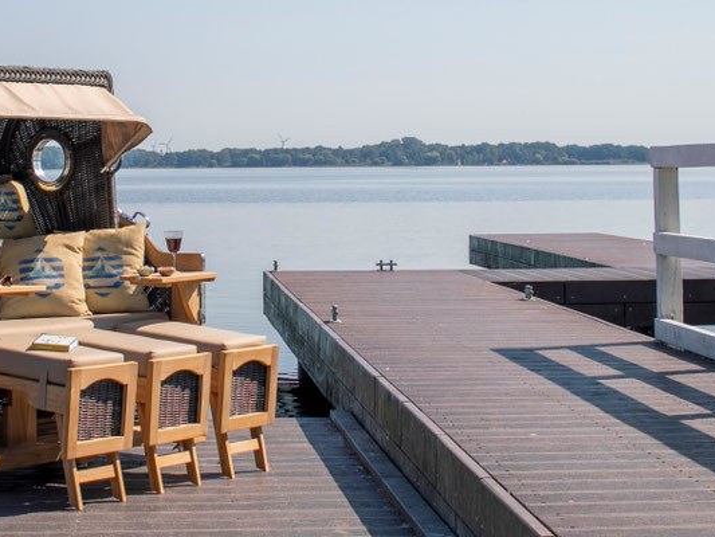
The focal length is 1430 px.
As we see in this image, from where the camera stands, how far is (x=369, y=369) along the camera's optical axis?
624 centimetres

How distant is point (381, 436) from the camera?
18.8 feet

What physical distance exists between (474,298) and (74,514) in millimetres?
5580

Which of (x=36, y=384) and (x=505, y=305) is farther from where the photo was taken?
(x=505, y=305)

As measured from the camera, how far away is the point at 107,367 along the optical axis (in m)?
4.71

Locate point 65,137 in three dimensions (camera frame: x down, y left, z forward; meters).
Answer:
(-0.60, 1.33, 6.47)

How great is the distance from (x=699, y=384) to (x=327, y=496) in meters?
1.88

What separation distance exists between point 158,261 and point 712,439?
2436mm

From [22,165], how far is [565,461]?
10.1 feet

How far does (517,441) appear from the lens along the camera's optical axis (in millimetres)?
4892

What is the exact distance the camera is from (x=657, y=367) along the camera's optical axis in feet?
21.6

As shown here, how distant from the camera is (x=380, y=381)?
591cm

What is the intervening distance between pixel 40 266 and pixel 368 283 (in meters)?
5.68

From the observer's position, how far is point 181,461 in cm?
514

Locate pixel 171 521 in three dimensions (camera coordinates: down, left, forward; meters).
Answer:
(0.83, 0.61, 4.65)

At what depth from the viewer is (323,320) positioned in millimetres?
8538

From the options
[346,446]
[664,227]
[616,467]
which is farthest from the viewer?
[664,227]

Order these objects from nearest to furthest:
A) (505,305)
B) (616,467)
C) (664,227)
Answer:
(616,467), (664,227), (505,305)

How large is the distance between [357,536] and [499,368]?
7.14 ft

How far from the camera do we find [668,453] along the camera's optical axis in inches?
185

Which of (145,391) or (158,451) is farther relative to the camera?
(158,451)

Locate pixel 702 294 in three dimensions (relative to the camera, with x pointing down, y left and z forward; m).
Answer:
(0.20, -2.59, 11.00)

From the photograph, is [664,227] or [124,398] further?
[664,227]
